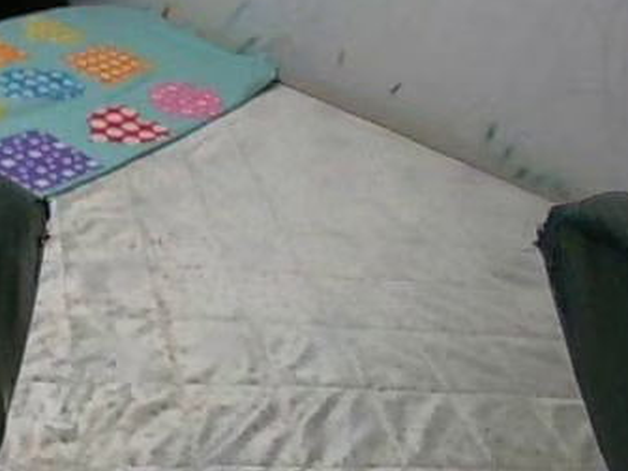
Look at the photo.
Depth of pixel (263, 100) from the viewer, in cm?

128.4

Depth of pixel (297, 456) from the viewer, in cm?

65.2

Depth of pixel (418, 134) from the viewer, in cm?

133.7

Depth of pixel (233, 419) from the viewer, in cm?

66.6

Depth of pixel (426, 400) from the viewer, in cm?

76.0

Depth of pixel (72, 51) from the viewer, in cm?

122.4

